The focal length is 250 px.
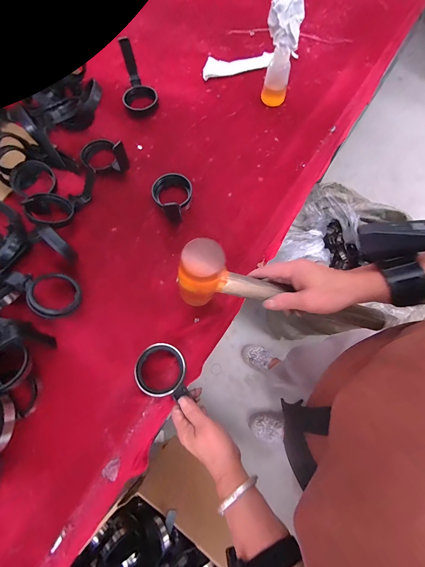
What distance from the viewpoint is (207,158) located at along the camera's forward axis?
19.80 inches

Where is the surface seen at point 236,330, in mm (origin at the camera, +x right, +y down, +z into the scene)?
(105, 208, 1111)

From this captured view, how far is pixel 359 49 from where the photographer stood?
588 mm

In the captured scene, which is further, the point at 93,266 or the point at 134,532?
the point at 134,532

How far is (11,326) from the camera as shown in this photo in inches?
13.56

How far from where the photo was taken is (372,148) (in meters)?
1.50

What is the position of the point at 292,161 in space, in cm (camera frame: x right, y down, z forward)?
(15.8, -24.1, 49.7)

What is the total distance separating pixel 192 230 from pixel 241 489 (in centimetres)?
37.3

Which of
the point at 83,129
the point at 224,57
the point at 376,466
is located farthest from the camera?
the point at 224,57

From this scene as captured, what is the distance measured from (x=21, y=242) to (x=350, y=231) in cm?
80.0

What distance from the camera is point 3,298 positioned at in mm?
386

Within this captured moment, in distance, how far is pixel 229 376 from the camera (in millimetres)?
1061

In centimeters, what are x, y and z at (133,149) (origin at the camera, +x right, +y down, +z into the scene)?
(-16.0, -27.1, 51.1)

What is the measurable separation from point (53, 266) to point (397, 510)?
1.658 ft

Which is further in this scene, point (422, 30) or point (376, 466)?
point (422, 30)

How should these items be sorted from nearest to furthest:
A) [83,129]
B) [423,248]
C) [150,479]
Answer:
[423,248]
[83,129]
[150,479]

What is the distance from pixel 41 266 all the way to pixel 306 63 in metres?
0.72

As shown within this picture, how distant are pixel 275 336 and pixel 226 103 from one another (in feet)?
2.78

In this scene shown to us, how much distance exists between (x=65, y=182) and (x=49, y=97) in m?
0.20

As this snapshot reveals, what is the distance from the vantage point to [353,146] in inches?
58.81

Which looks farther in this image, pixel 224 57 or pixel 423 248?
pixel 224 57

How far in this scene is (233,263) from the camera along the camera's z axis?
44.5 centimetres

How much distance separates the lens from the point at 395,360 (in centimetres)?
22.7
